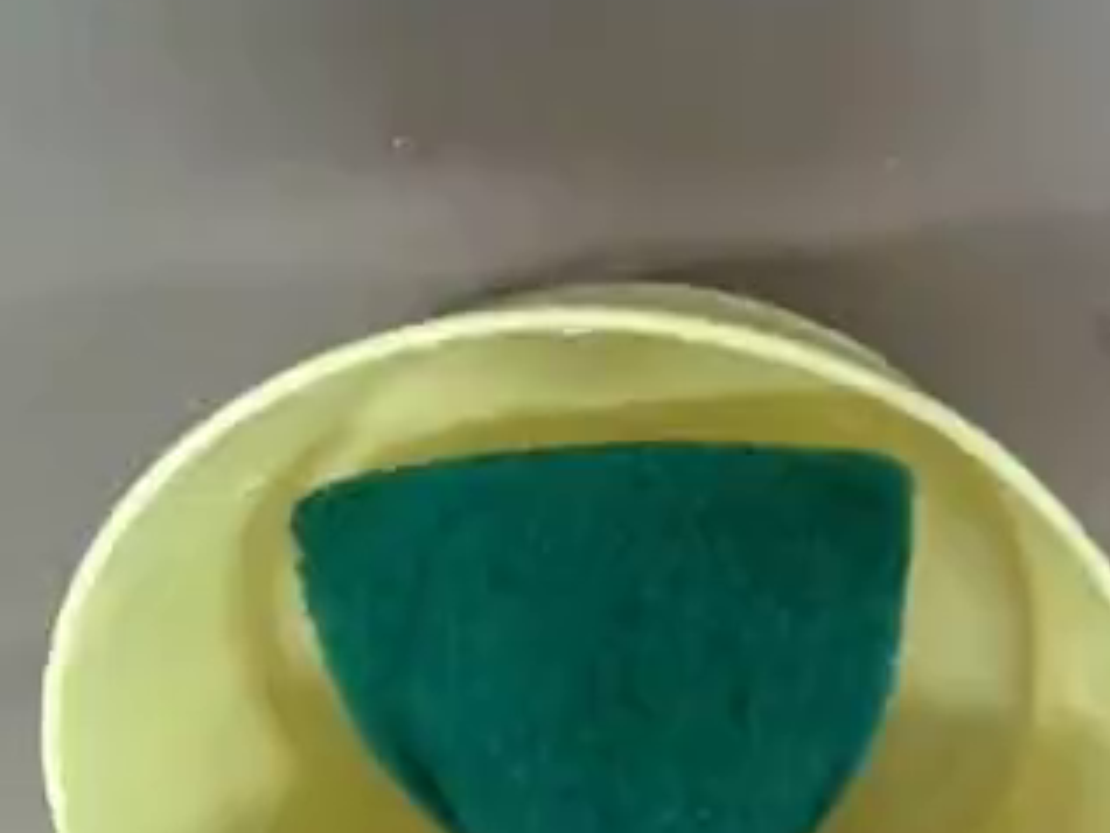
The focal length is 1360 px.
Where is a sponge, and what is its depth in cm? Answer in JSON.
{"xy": [611, 642], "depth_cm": 13.1}
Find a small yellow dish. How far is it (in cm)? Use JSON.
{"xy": [194, 796], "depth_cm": 15.8}
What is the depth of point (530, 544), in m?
0.133
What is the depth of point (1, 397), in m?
0.172
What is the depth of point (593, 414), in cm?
16.4
